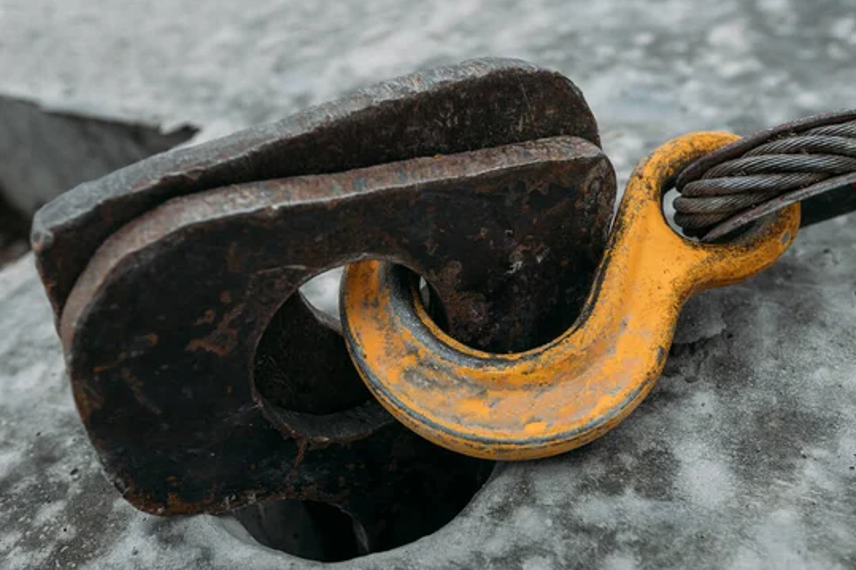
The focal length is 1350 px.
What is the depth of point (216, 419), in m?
0.637
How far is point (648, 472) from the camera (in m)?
0.673
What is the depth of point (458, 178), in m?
0.621
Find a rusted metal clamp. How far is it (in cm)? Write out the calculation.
Position in the image: (300, 213)
Edges: (77, 404), (596, 132)
Size in the image = sqrt((596 - 77)^2 + (404 - 132)^2) = 586 px
True size ≈ 27.0 cm
Distance from the camera = focal length * true size / size in the image = 1350 * 27.0 / 586 = 62.2 cm
